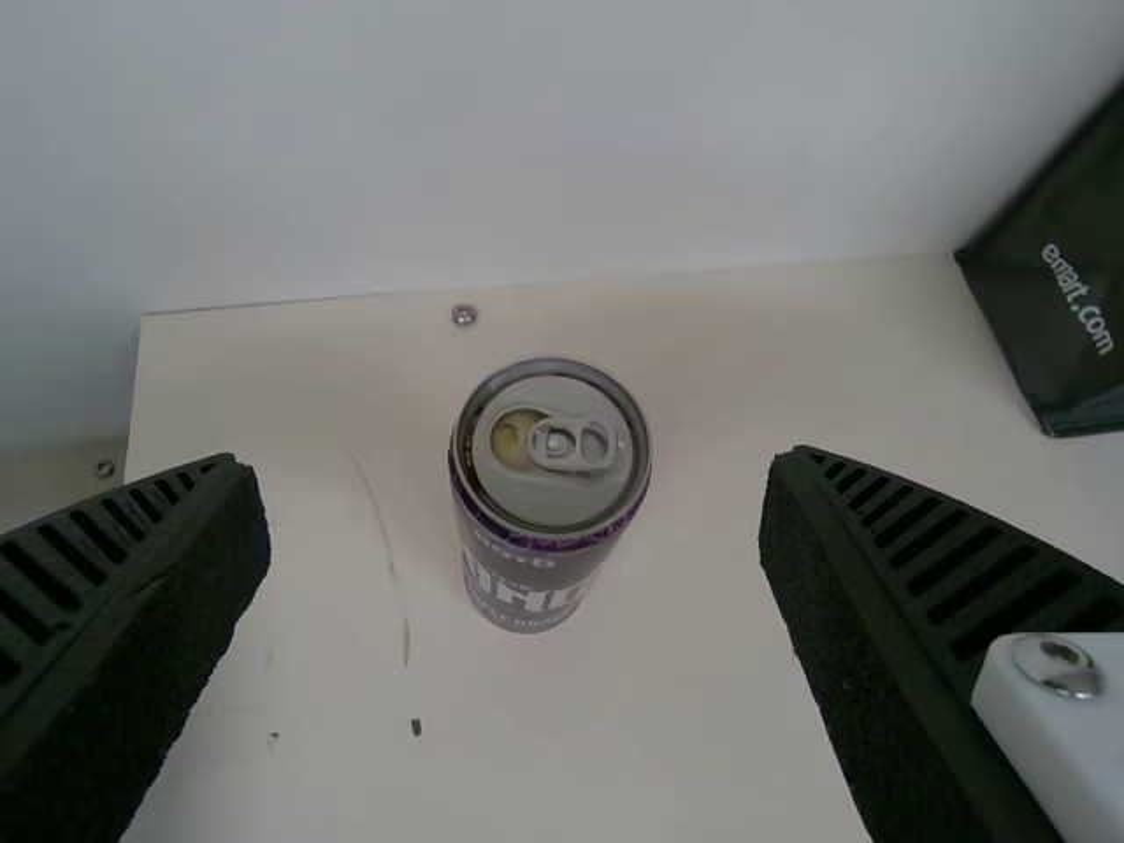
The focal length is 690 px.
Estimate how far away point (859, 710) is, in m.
0.08
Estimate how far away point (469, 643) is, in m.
0.30
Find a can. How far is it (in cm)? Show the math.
Location: (552, 439)
Edge pixels: (452, 437), (616, 540)
Apparent span = √((616 - 452)² + (540 - 437)²) = 194 px
Real span ≈ 5.1 cm
Depth = focal length · real span / apparent span = 690 · 5.1 / 194 = 18.1 cm
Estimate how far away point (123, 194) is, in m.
0.29
